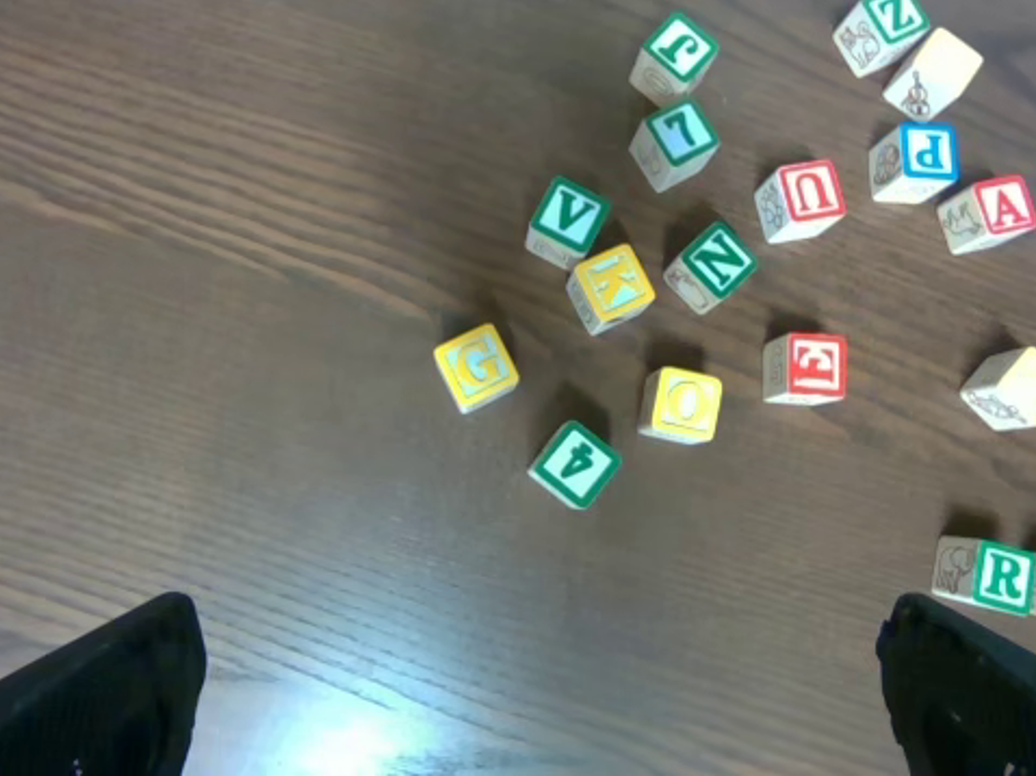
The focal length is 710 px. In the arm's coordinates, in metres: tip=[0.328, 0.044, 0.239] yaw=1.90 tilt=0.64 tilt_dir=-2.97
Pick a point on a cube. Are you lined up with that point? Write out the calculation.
Cube: pixel (1015, 393)
Spot straight below the gripper: (472, 546)
Offset right in the picture ≈ 0.262 m
Offset up in the picture ≈ 0.075 m
Picture right, in the arm's axes = (cos(yaw), sin(yaw)) = (cos(1.90), sin(1.90)) = (-0.323, 0.946)
Picture up, in the arm's axes = (-sin(yaw), cos(yaw)) = (-0.946, -0.323)
Move = offset right * picture right + offset up * picture up = 0.262 * (-0.323, 0.946) + 0.075 * (-0.946, -0.323) = (-0.156, 0.224) m
Target = tip + move = (0.328, 0.044) + (-0.156, 0.224) = (0.172, 0.268) m
Distance to move = sqrt((-0.156)^2 + 0.224^2) = 0.273 m
Lined up (within 0.02 m)? 0.273 >= 0.02, so no
